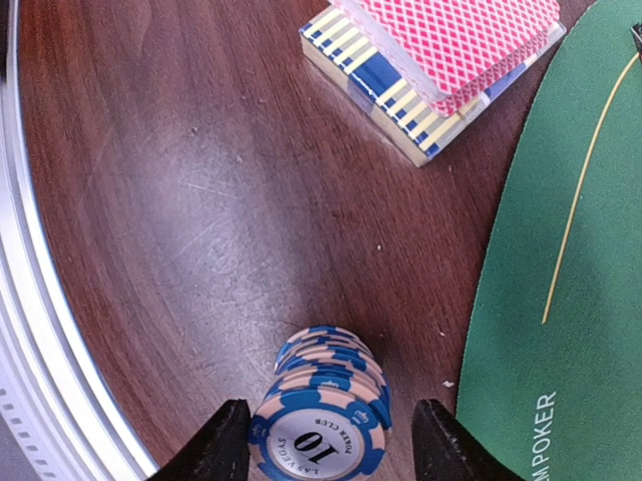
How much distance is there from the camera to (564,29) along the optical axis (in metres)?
0.099

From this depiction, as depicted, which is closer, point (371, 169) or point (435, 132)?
point (435, 132)

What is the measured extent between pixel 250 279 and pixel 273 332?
0.023m

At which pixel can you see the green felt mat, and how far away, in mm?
[572, 301], 122 mm

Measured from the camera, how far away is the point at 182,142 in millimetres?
127

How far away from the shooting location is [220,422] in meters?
0.077

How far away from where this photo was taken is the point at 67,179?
0.131m

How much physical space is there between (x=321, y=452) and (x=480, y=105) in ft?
0.396

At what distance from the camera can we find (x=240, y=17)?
123 millimetres

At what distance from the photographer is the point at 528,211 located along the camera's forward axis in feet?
0.397

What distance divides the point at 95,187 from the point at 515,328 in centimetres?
19.4

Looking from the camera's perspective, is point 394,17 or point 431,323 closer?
point 394,17

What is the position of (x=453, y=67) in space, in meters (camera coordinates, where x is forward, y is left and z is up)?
(0.087, -0.038, 0.050)

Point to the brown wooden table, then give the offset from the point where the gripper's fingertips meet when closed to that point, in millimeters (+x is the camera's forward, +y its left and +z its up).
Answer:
(149, 200), offset (37, 75, 70)

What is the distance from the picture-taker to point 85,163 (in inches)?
5.12

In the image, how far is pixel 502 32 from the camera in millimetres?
85

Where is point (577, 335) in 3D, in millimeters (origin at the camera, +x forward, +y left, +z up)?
(123, -116, -45)

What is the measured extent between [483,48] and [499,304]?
96 mm

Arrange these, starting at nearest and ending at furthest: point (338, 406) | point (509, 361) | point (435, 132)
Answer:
1. point (338, 406)
2. point (435, 132)
3. point (509, 361)
